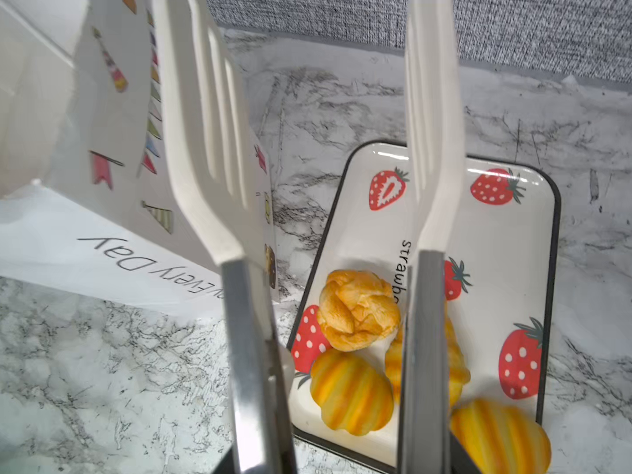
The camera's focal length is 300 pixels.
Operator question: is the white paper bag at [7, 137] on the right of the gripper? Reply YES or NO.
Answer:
NO
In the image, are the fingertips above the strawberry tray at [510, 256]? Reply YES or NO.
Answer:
NO
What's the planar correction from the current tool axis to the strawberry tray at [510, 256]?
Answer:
right: 19.6 cm and down: 7.2 cm
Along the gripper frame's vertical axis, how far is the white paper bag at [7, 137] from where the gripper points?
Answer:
up: 6.2 cm
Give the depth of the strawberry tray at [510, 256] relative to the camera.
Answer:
35.0 cm
